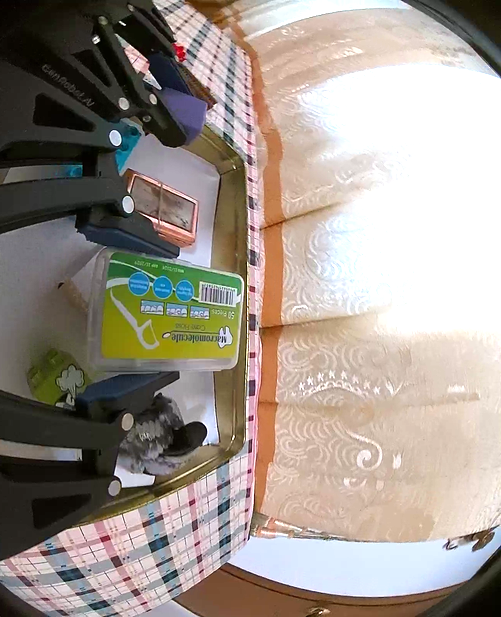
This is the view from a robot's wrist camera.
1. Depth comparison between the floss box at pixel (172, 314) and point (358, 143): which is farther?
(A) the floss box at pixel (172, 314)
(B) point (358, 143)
(B) point (358, 143)
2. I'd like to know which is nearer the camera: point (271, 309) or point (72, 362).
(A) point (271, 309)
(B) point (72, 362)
(B) point (72, 362)
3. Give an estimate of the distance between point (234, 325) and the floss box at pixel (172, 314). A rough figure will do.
3 cm
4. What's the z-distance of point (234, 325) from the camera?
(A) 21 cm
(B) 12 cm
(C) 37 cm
(B) 12 cm
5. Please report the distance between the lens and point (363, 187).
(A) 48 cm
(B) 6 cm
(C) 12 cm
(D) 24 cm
(D) 24 cm
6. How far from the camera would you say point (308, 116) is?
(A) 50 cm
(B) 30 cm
(B) 30 cm
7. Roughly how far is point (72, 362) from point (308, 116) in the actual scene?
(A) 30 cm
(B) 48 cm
(B) 48 cm
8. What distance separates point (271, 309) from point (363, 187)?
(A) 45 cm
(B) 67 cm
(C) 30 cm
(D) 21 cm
(D) 21 cm
